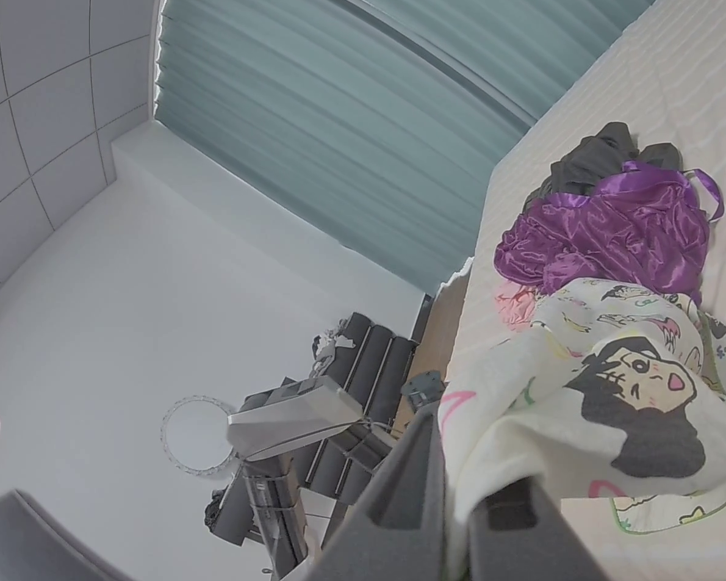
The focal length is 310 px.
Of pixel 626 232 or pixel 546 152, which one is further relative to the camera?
pixel 546 152

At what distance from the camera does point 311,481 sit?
1764mm

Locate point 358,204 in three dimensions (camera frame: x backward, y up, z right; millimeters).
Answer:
(-2207, 600, -45)

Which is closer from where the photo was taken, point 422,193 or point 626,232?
point 626,232

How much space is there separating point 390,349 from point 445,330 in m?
0.442

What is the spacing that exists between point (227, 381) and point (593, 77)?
260.4cm

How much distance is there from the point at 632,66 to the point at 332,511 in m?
2.710

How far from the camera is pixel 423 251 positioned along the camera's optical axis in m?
2.306

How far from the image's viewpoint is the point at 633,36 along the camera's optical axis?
0.565 meters

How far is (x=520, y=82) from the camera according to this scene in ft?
3.847

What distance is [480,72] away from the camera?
4.010ft

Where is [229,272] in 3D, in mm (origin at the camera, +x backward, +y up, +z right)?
(-2427, 118, -1029)

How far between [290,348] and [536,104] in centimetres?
224.6

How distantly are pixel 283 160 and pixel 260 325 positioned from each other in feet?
3.904

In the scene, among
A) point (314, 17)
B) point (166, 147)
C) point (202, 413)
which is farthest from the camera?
point (166, 147)

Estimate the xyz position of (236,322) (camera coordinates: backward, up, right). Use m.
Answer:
(-2.320, -0.242, -0.925)

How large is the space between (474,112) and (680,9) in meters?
1.083

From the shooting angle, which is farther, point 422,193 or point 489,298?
point 422,193

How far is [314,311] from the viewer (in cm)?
253.4

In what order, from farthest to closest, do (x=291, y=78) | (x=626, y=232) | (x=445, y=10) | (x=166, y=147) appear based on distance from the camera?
(x=166, y=147) → (x=291, y=78) → (x=445, y=10) → (x=626, y=232)

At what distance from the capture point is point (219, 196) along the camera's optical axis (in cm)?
233.6

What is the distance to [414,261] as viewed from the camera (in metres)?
2.423

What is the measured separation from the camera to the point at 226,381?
7.041 ft
